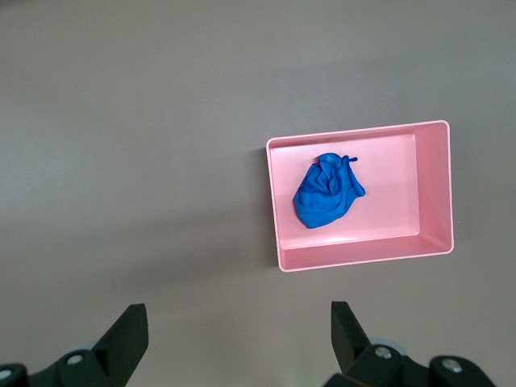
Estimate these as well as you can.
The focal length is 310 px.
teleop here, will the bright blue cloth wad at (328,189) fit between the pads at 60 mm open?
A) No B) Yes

A)

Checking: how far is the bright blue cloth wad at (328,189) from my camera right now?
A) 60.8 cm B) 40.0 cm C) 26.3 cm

A)

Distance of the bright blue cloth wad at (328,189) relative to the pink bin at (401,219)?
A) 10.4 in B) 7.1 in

B)

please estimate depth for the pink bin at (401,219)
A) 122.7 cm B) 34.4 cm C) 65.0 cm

C)

